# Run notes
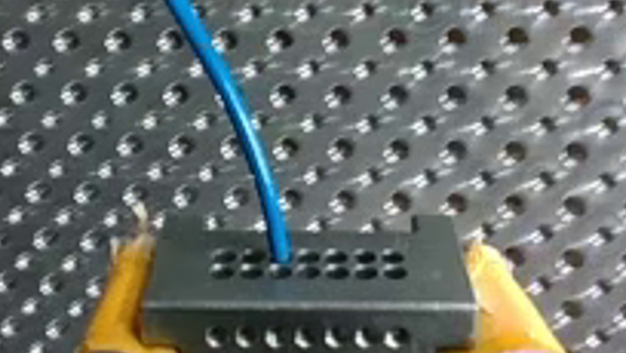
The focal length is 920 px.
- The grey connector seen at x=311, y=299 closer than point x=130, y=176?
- Yes
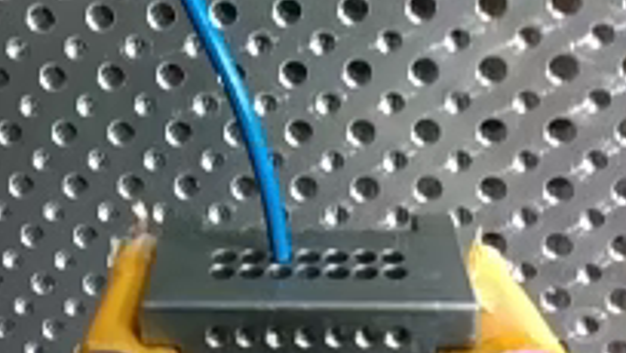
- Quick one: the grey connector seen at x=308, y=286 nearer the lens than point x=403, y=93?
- Yes
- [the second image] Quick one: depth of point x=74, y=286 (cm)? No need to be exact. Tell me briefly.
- 33 cm.
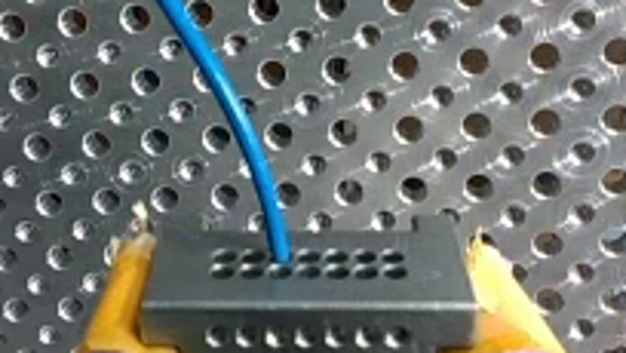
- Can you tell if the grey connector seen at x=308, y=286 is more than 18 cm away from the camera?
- No
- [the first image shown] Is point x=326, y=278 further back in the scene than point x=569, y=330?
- No
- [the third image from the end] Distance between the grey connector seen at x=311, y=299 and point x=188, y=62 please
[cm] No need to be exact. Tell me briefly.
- Around 22 cm.
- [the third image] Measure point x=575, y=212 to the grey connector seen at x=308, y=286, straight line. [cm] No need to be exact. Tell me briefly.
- Around 18 cm, point to point.
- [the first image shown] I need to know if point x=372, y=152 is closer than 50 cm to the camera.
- Yes
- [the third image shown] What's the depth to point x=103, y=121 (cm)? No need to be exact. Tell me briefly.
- It's roughly 29 cm from the lens.
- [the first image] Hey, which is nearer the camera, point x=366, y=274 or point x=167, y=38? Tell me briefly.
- Point x=366, y=274, by the look of it.
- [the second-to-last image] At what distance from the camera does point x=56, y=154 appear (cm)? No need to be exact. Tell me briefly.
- About 31 cm from the camera.
